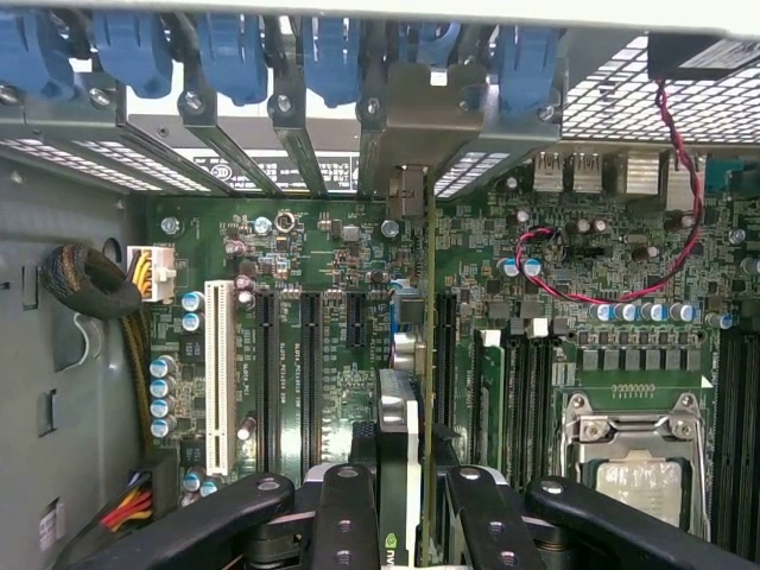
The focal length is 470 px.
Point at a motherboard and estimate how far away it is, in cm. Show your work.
Location: (589, 392)
Endpoints: (152, 332), (726, 349)
Apparent span = sqrt((726 - 152)^2 + (349 - 332)^2) = 574 px
Physical span ≈ 27.7 cm
Distance from the camera = focal length * physical span / apparent span = 470 * 27.7 / 574 = 22.7 cm
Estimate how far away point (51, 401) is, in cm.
15.9
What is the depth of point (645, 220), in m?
0.22
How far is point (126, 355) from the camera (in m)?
0.21
